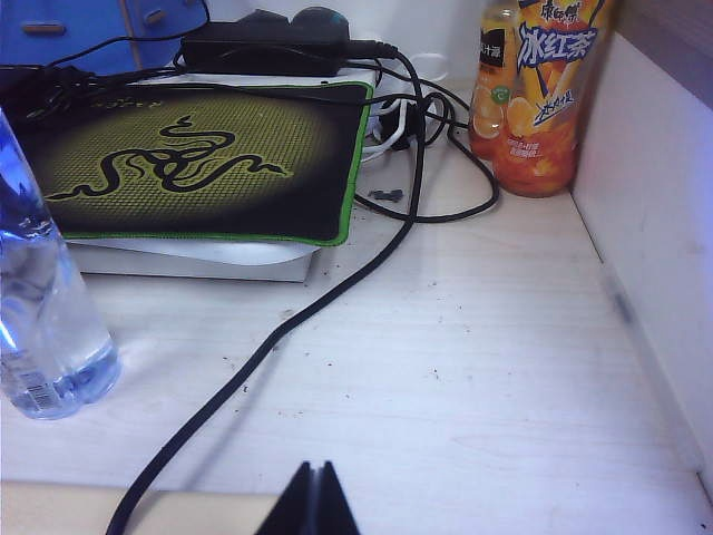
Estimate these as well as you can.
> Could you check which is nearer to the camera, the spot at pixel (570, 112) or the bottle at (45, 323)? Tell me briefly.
The bottle at (45, 323).
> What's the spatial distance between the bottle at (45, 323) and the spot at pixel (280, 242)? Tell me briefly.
Straight line: 11.7 cm.
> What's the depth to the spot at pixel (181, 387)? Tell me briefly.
It's 27.7 cm away.
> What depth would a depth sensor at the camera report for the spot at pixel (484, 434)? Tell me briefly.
About 25.3 cm.
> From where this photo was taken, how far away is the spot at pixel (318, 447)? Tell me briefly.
24.8 cm, roughly.
